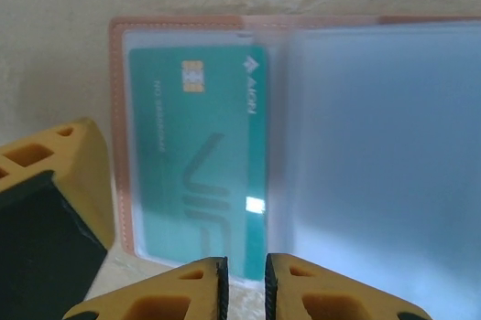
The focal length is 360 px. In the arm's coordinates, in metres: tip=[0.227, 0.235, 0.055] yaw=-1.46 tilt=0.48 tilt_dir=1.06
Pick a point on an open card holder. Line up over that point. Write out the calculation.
Open card holder: at (412, 162)
Going straight down, the gripper lands at: (289, 217)
Error right in the image ~ 0.039 m
Error up in the image ~ 0.023 m
Image right, in the arm's axes = (cos(yaw), sin(yaw)) = (cos(-1.46), sin(-1.46)) = (0.111, -0.994)
Image up, in the arm's axes = (-sin(yaw), cos(yaw)) = (0.994, 0.111)
Move = error right * image right + error up * image up = 0.039 * (0.111, -0.994) + 0.023 * (0.994, 0.111) = (0.027, -0.036) m
New position = tip + move = (0.227, 0.235) + (0.027, -0.036) = (0.254, 0.199) m
Distance to move = sqrt(0.027**2 + (-0.036)**2) = 0.045 m
Lined up before moving (within 0.02 m)? 0.045 >= 0.02, so no
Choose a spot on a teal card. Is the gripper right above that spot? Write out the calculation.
Teal card: at (197, 172)
Going straight down, the gripper lands at: (289, 217)
Error right in the image ~ -0.035 m
Error up in the image ~ 0.014 m
Image right, in the arm's axes = (cos(yaw), sin(yaw)) = (cos(-1.46), sin(-1.46)) = (0.111, -0.994)
Image up, in the arm's axes = (-sin(yaw), cos(yaw)) = (0.994, 0.111)
Move = error right * image right + error up * image up = -0.035 * (0.111, -0.994) + 0.014 * (0.994, 0.111) = (0.010, 0.036) m
New position = tip + move = (0.227, 0.235) + (0.010, 0.036) = (0.237, 0.271) m
Distance to move = sqrt(0.010**2 + 0.036**2) = 0.037 m
Lined up (within 0.02 m)? 0.037 >= 0.02, so no
